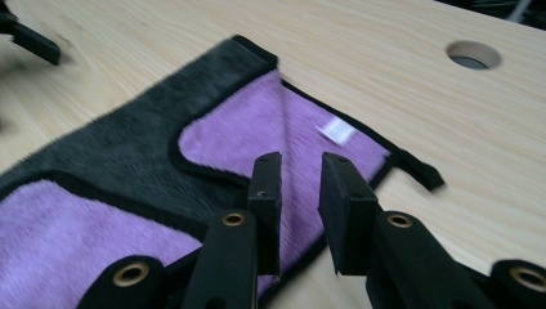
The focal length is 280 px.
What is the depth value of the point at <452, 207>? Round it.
around 7 inches
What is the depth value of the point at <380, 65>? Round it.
around 11 inches
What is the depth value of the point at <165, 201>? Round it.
around 7 inches
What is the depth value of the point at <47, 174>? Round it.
around 7 inches
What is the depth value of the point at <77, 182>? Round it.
around 7 inches
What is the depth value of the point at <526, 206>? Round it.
around 7 inches
